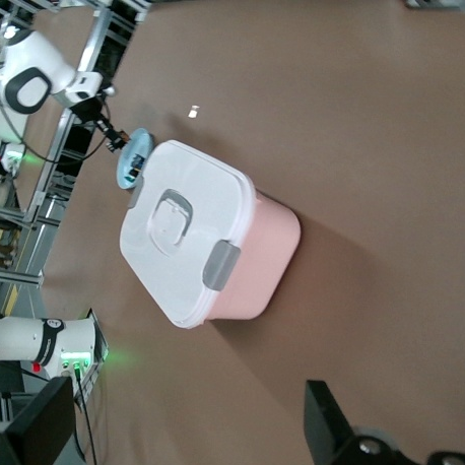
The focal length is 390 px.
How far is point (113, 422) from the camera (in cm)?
93.8
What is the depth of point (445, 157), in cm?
46.9
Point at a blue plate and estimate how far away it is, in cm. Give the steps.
Position in the image: (133, 156)
Edge pixels: (119, 186), (146, 131)
Apparent size = √((146 − 119)² + (186 − 131)²) = 61 px
True size ≈ 18.0 cm
Distance = focal length × true size / apparent size = 390 × 18.0 / 61 = 115.1 cm
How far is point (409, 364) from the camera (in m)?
0.448
